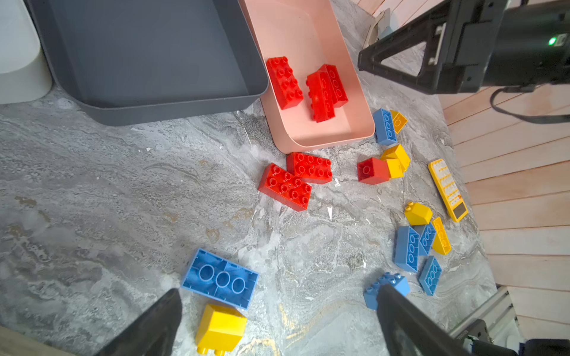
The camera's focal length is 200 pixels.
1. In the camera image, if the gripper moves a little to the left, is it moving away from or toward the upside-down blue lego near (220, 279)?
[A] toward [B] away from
[A] toward
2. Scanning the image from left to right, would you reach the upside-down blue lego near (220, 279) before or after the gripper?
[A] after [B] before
[B] before
